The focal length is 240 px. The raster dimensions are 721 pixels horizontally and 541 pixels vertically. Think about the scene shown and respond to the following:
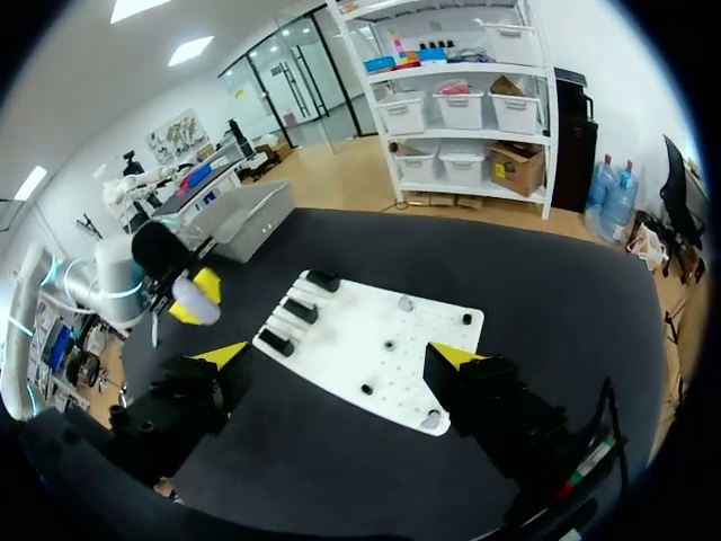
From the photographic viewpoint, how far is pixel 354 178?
236.8 centimetres

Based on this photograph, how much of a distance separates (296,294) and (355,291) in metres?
0.100

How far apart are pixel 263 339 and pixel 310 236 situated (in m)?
0.259

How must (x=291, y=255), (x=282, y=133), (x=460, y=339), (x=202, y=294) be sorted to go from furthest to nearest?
(x=282, y=133)
(x=291, y=255)
(x=460, y=339)
(x=202, y=294)

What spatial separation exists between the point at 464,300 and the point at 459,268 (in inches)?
2.20

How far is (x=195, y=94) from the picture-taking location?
297.3 centimetres

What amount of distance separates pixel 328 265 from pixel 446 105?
4.072 feet

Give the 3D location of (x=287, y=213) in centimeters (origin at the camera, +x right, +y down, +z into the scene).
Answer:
(-15.4, -13.0, 60.6)

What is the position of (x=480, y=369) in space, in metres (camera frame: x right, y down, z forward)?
(0.049, 0.039, 0.071)

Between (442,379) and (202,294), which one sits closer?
(442,379)

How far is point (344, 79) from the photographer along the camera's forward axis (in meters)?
2.731

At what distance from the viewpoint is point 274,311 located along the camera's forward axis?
1.212 feet

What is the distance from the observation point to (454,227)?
15.13 inches

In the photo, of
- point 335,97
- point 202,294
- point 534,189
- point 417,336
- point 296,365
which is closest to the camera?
point 202,294

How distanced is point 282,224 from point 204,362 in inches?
21.07

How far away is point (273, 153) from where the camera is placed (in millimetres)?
3704

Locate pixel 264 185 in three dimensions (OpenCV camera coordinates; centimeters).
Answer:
(-24.0, -22.6, 64.1)

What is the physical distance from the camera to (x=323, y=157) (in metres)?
3.202

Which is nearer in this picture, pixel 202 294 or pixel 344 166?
pixel 202 294

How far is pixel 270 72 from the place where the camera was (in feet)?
9.941

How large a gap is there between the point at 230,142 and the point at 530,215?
4519 mm

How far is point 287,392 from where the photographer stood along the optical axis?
27.2cm

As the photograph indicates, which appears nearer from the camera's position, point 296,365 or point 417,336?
point 417,336
